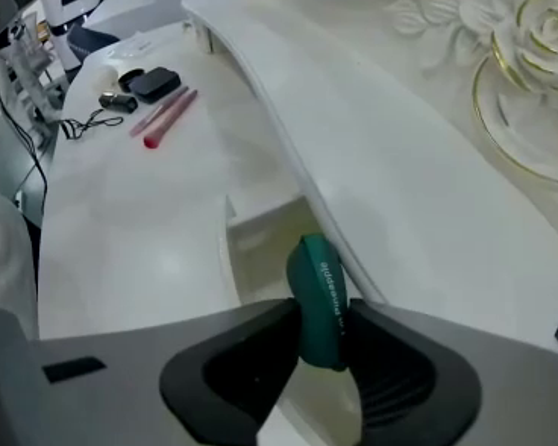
Find the distance between the small open drawer seen at column 255, row 244 and the camera. Reply in plain English.

The depth at the small open drawer seen at column 255, row 244 is 0.167 m.

Ranking the dark green tube seen at column 319, row 293 and the surface at column 129, row 106 by distance from the camera, which comes out farther? Reply in plain English.

In terms of distance to the camera, between the dark green tube seen at column 319, row 293 and the surface at column 129, row 106 the larger belongs to the surface at column 129, row 106.

Depth estimate for the black compact seen at column 155, row 82, please. Reply in plain English.

The distance between the lens and the black compact seen at column 155, row 82 is 0.302 m.

Has the surface at column 513, row 191 got more than 0.072 m of space between it and the camera?

Yes.

camera to the surface at column 299, row 155 distance pls
Reply in plain English.

From the viewpoint of this photo, the surface at column 299, row 155 is 0.132 m away.

What depth does the camera see the surface at column 217, row 175 at? Reply in plain English.

From the viewpoint of this photo, the surface at column 217, row 175 is 0.233 m away.

